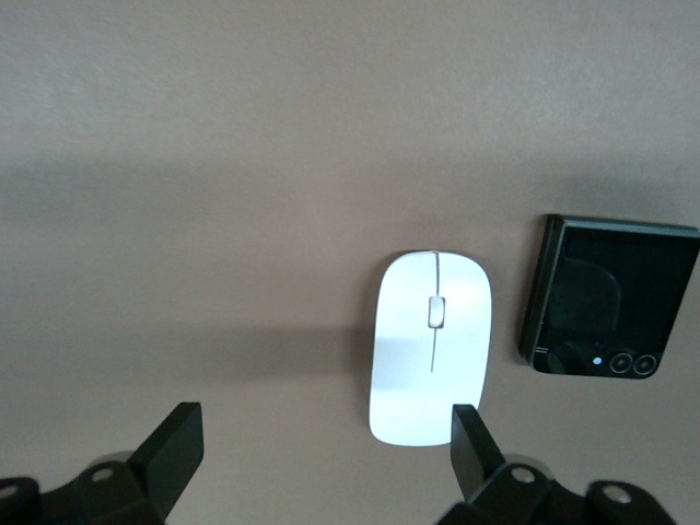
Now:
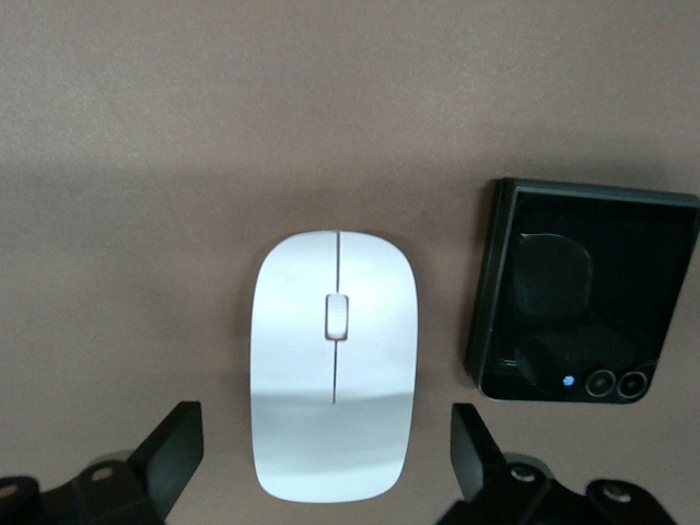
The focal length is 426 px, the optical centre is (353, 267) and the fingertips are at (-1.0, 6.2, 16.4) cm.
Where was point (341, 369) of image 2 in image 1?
[437, 348]
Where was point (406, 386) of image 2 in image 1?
[481, 362]
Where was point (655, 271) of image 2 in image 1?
[664, 283]
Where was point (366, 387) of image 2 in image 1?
[454, 362]
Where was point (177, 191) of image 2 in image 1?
[325, 220]
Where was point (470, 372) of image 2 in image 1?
[524, 352]
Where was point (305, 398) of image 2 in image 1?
[412, 367]
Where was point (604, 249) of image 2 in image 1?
[627, 268]
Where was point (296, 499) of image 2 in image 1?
[396, 441]
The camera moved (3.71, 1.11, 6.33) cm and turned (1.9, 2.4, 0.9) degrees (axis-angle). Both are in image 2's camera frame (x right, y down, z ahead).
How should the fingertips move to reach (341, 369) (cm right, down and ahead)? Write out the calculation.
Match in image 1: (437, 348)
Lens distortion: small
With the camera's turn undone = (437, 348) rotated by (-1.9, -2.4, -0.9) degrees = (420, 361)
Shift in x = 420 − 341 = 79 px
Pixels from centre = 420 − 353 = 67 px
Depth = (focal length × move right − pixels from centre × move ahead) / shift = (426 × 3.71 − 67 × 6.33) / 79 = (1580.46 − 424.11) / 79 = 1156.35 / 79 = 14.6 cm
Right of the camera = (x − centre x) × depth / focal length = (341 − 353) × 14.6 / 426 = -0.4 cm
Down from the camera = (y − centre y) × depth / focal length = (369 − 267) × 14.6 / 426 = 3.5 cm
Offset = (right, down, depth) − fingertips = (-0.4, 3.5, 14.6) − (-1.0, 6.2, 16.4) = (0.6, -2.7, -1.8) cm
If I closed now, would that point be between the fingertips? no
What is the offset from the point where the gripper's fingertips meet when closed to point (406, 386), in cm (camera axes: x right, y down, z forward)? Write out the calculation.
Match in image 1: (481, 362)
Lens distortion: small
With the camera's turn undone = (481, 362) rotated by (-1.9, -2.4, -0.9) degrees = (464, 374)
Shift in x = 464 − 406 = 58 px
Pixels from centre = 464 − 353 = 111 px
Depth = (focal length × move right − pixels from centre × move ahead) / shift = (426 × 3.71 − 111 × 6.33) / 58 = (1580.46 − 702.63) / 58 = 877.83 / 58 = 15.1 cm
Right of the camera = (x − centre x) × depth / focal length = (406 − 353) × 15.1 / 426 = 1.9 cm
Down from the camera = (y − centre y) × depth / focal length = (386 − 267) × 15.1 / 426 = 4.2 cm
Offset = (right, down, depth) − fingertips = (1.9, 4.2, 15.1) − (-1.0, 6.2, 16.4) = (2.9, -2.0, -1.3) cm
If I closed now, would that point be between the fingertips? no
